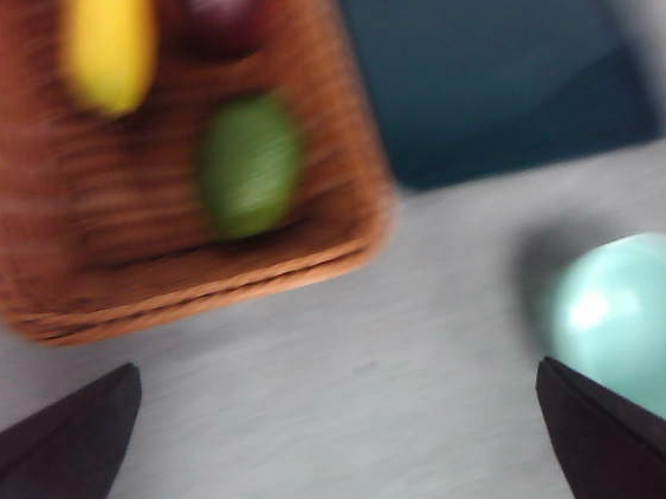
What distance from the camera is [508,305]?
0.36 m

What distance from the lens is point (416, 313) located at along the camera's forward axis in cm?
34.8

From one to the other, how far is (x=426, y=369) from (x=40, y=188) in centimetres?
24.5

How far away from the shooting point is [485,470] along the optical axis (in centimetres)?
34.3

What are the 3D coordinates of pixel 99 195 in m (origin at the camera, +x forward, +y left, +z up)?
(0.300, 0.129, 0.030)

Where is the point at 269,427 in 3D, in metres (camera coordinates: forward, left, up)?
(0.314, 0.037, -0.103)

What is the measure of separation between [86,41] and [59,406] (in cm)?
23.6

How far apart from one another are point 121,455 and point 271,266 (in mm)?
155

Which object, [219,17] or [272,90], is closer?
[219,17]

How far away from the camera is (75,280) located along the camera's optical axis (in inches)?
11.01

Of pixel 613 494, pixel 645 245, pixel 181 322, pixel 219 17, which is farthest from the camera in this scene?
pixel 645 245

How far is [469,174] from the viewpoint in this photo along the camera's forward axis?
369 mm

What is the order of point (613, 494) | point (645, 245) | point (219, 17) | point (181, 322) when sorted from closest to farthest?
1. point (613, 494)
2. point (219, 17)
3. point (181, 322)
4. point (645, 245)

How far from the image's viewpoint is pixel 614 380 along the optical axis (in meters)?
0.37

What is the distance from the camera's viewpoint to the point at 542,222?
0.38 m

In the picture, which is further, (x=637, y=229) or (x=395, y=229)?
(x=637, y=229)

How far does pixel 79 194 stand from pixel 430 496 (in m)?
0.27

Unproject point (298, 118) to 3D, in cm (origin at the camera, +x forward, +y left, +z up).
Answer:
(31.7, 2.0, 7.7)

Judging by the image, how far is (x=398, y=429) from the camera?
332 mm

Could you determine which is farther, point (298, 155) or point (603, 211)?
point (603, 211)

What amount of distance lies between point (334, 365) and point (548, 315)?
0.15 m

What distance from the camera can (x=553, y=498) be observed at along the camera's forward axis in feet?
1.15

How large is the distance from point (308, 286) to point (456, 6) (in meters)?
0.23
